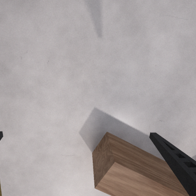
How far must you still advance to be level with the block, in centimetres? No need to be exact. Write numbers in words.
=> four centimetres
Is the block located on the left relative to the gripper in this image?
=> nope
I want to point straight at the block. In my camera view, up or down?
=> down
